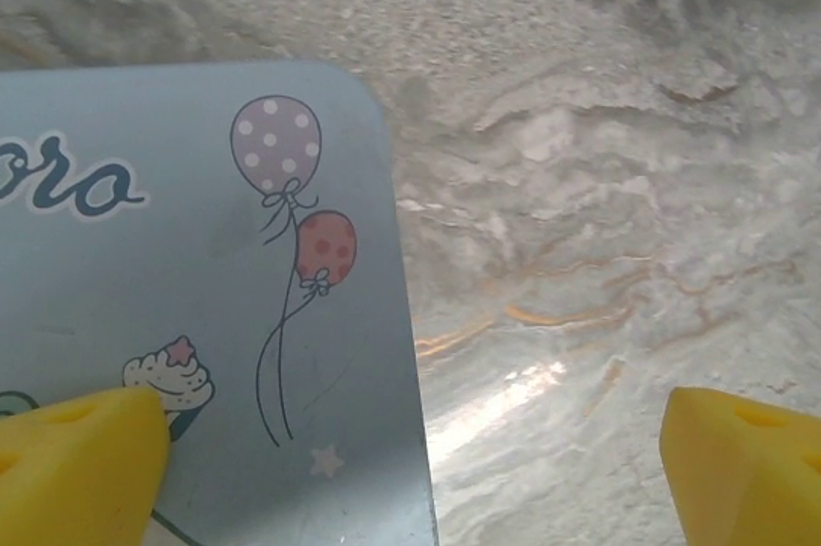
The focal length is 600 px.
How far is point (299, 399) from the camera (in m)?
0.102
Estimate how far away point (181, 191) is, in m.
0.098
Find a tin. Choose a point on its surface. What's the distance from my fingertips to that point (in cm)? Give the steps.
Where the fingertips would meet: at (411, 422), depth ≈ 9.3 cm
Tin: at (138, 288), depth ≈ 9.6 cm
Forward = object depth - fingertip depth = 9.6 - 9.3 = 0.3 cm
Right of the fingertips ≈ -4.4 cm
Down from the fingertips ≈ -2.0 cm
Total distance = sqrt(forward^2 + right^2 + down^2) = sqrt(0.3^2 + (-4.4)^2 + (-2.0)^2) = 4.8 cm
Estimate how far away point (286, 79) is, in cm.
10.5
